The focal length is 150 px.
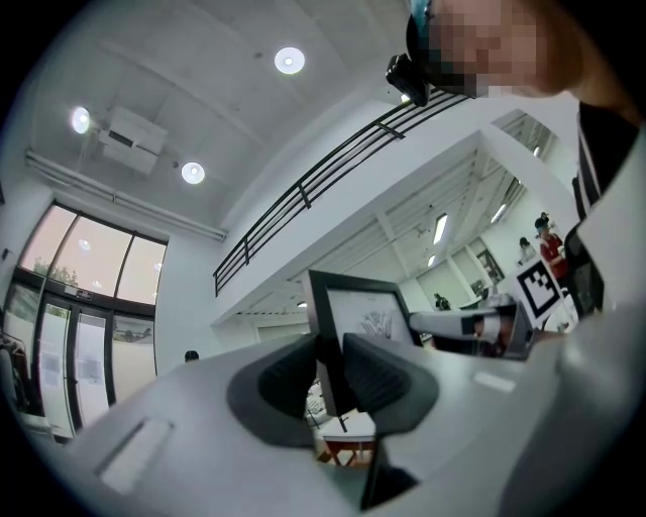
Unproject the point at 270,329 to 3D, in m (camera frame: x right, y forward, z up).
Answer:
(-1.609, 3.991, -2.085)

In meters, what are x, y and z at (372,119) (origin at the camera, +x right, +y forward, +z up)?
(0.795, 2.005, 2.341)

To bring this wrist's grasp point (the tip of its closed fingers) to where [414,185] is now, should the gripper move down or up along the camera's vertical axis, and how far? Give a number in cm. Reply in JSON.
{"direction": "up", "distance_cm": 78.3}

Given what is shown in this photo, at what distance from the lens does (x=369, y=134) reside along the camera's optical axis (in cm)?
173.4

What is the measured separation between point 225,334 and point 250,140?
4.662 meters

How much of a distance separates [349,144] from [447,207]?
2153 mm

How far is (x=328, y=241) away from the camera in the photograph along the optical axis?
1667 mm

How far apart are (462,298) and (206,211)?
9.380 meters

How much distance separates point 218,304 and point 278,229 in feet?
6.463

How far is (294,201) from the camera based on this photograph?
230.4 centimetres

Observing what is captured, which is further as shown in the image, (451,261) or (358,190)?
(451,261)

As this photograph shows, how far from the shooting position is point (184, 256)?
2.854 m

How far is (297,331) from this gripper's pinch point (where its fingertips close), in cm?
533.9

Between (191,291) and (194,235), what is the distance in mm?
1555

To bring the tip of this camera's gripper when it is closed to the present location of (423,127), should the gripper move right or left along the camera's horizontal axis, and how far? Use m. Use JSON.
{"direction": "right", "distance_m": 1.050}

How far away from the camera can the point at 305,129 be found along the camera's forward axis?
253.2 centimetres

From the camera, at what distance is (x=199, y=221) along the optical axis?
3.377 metres

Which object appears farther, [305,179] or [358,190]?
[305,179]

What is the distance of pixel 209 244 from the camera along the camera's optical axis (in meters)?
3.589

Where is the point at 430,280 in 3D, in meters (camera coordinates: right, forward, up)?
(4.358, 5.613, -0.964)

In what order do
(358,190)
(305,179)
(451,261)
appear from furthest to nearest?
(451,261) > (305,179) > (358,190)

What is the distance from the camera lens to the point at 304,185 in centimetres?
230.0

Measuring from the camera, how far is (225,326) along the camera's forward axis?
9.585 feet

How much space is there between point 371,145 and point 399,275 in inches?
177.44

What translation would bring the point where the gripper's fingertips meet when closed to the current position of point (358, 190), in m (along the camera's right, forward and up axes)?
(0.323, 1.341, 0.731)

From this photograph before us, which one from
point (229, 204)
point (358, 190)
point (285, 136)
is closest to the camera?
point (358, 190)
